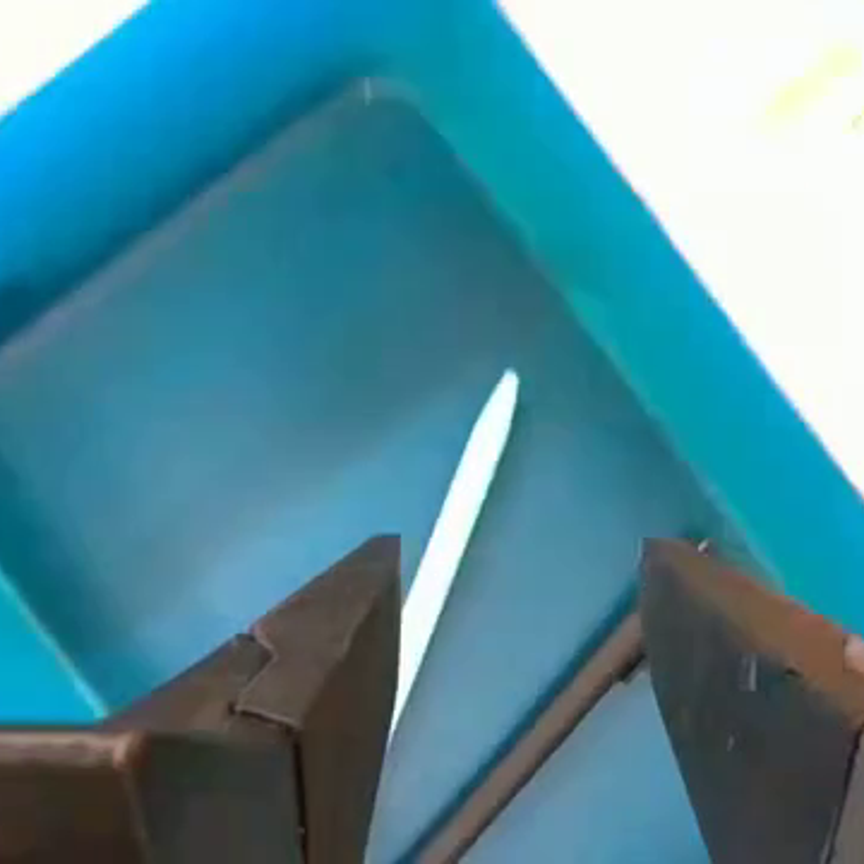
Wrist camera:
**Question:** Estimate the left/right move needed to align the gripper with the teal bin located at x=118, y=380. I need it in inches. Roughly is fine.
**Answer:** For the teal bin: 4 inches left.

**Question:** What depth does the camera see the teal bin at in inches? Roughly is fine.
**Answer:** 8 inches or so.

